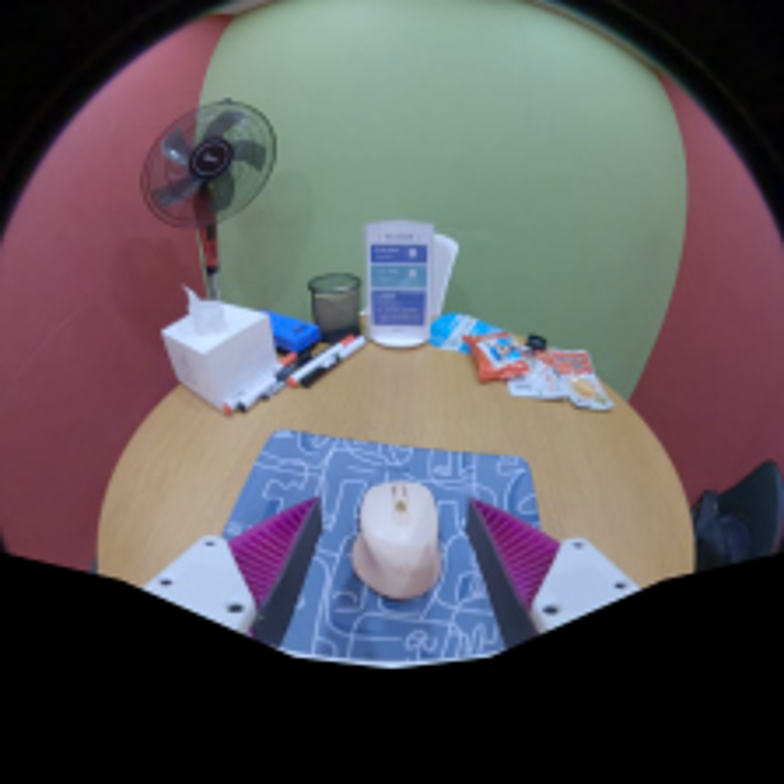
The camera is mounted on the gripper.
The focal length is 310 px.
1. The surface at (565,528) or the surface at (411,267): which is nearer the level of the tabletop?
the surface at (565,528)
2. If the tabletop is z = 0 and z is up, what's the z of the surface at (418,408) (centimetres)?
0 centimetres
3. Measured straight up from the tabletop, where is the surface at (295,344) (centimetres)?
3 centimetres
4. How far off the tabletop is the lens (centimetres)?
26 centimetres
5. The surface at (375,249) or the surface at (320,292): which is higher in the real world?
the surface at (375,249)
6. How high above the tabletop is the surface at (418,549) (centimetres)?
4 centimetres
